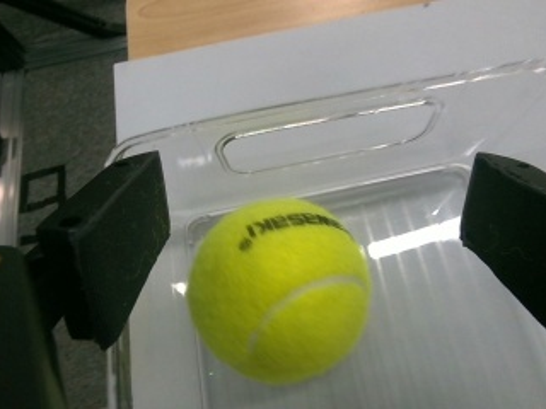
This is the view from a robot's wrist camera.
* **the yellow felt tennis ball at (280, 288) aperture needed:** 0.065 m.
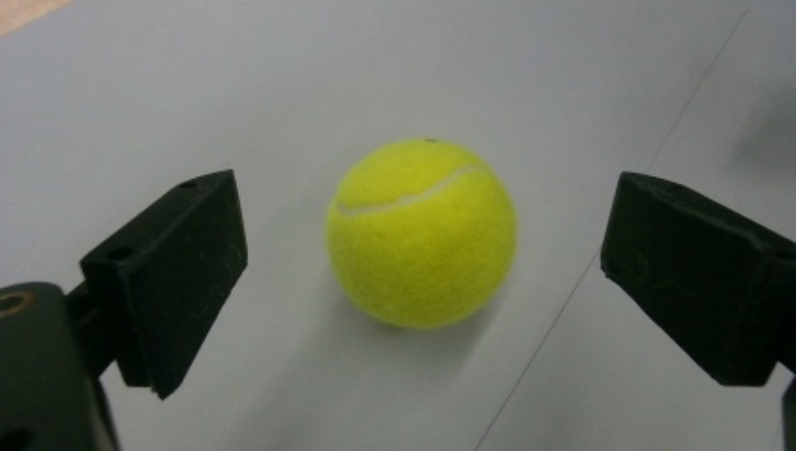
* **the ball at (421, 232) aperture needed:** 0.061 m.
